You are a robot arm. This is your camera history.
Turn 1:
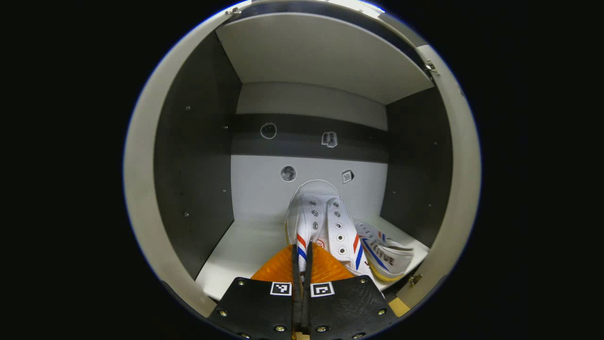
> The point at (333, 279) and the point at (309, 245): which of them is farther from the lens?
The point at (309, 245)
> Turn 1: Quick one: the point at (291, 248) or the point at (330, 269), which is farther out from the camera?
The point at (291, 248)
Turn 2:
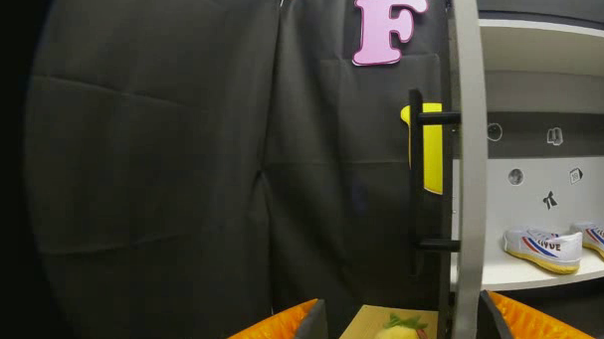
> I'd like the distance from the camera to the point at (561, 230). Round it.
57 centimetres
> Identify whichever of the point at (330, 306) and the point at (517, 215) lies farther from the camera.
The point at (330, 306)
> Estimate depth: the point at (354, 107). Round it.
117 centimetres
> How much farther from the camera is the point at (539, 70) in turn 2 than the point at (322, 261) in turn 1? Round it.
45 centimetres
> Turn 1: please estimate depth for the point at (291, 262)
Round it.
9 centimetres
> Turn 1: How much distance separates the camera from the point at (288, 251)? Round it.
11 centimetres
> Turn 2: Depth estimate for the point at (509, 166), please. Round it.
62 centimetres
